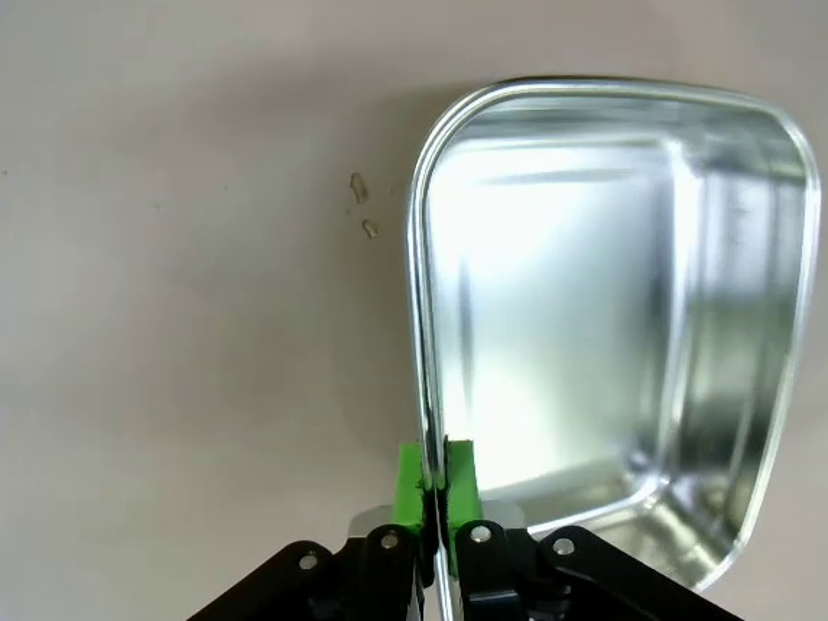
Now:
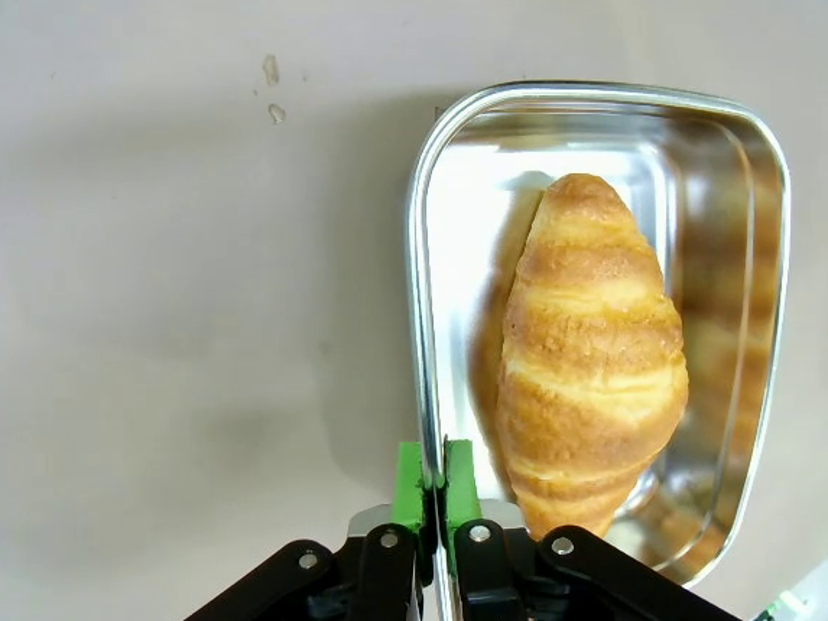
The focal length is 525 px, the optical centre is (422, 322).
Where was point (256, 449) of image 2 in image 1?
[378, 497]
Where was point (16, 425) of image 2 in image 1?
[176, 483]
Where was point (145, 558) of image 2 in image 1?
hidden
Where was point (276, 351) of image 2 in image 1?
[390, 422]
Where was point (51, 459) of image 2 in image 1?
[207, 507]
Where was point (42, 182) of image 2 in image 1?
[173, 301]
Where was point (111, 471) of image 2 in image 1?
[258, 515]
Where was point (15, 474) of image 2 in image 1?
[176, 518]
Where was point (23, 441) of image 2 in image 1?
[183, 494]
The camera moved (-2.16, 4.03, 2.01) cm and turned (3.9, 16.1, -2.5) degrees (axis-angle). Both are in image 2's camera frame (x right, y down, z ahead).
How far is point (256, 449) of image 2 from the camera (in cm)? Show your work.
Same point in image 1: (378, 497)
Lens distortion: too large to triangulate
Depth by eye ≈ 17.0 cm
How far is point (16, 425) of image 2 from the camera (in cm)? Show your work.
Same point in image 1: (176, 483)
Lens distortion: too large to triangulate
Depth by eye ≈ 13.8 cm
